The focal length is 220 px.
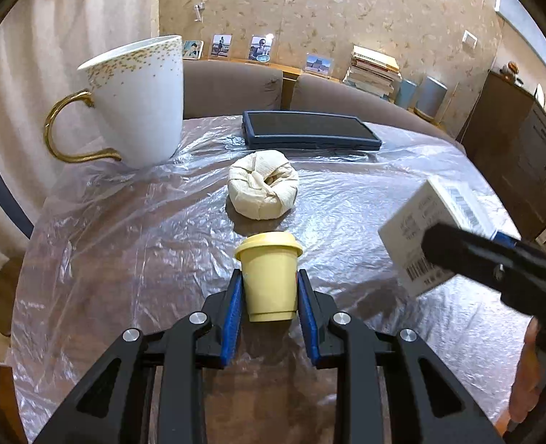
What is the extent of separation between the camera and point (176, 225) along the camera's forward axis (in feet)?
0.488

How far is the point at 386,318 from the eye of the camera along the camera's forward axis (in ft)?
0.413

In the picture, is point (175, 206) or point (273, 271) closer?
point (273, 271)

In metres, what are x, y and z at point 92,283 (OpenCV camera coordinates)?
(-0.123, 0.042, 0.111)

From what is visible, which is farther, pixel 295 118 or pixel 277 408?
pixel 295 118

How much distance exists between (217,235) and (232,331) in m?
0.079

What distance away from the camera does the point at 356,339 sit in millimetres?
67

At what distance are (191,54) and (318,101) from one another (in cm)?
86.0

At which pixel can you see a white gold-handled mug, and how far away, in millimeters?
(137, 100), 117 millimeters

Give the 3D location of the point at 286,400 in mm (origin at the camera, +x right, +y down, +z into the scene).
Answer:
(8, 96, 91)

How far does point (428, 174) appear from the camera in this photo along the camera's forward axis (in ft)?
0.780

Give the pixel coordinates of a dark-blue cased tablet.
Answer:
[307, 129]

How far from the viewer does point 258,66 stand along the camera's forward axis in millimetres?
900

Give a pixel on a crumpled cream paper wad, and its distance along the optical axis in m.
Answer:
[263,189], 0.148 m

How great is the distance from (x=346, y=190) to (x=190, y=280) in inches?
5.84

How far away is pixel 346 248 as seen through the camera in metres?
0.155

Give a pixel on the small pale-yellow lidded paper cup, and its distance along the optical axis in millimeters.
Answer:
(269, 278), 99 millimeters

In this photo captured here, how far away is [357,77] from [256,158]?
105.9cm

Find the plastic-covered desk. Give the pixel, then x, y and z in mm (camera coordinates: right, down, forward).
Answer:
(126, 242), at (-105, 14, 134)

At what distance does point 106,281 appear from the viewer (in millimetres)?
115

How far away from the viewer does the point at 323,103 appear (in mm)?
885

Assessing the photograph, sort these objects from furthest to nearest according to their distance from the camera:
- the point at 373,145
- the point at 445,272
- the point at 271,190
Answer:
the point at 373,145 > the point at 271,190 > the point at 445,272
